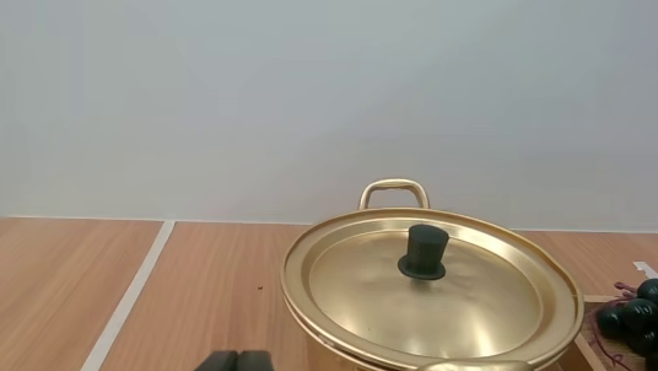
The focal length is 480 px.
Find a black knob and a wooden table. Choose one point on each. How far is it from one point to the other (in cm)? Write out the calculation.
Black knob: at (425, 249), depth: about 26.5 cm
Wooden table: at (0, 316), depth: about 36.0 cm
Gap in the image plane: about 30.0 cm
Depth gap = 36.0 - 26.5 = 9.5 cm
Distance = sqrt(gap in the image plane^2 + depth gap^2) = sqrt(30.0^2 + 9.5^2) = 31.5 cm
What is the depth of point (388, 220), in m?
0.344
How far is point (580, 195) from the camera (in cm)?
47.1
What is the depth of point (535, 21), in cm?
39.4
